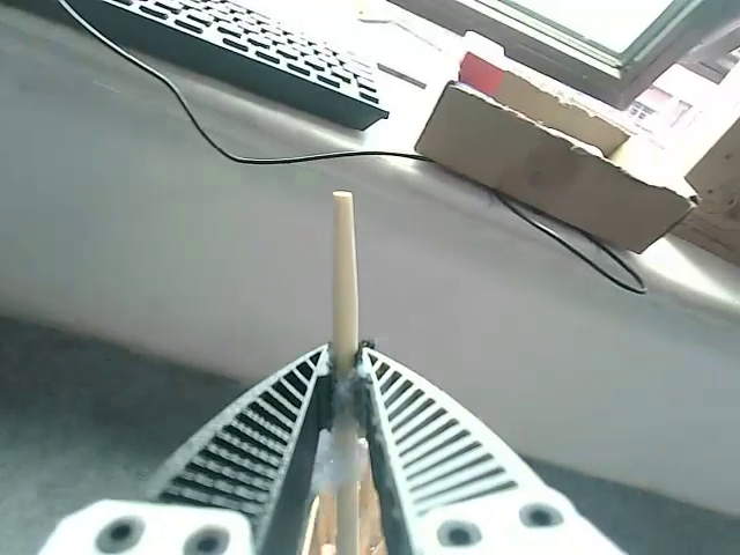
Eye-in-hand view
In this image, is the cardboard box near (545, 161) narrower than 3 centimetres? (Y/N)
N
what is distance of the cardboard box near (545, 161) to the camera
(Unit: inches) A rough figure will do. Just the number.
13
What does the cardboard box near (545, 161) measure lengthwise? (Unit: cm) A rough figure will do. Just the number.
18
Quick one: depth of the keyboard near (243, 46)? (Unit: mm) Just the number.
321
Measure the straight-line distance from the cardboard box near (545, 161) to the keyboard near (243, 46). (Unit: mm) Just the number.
202
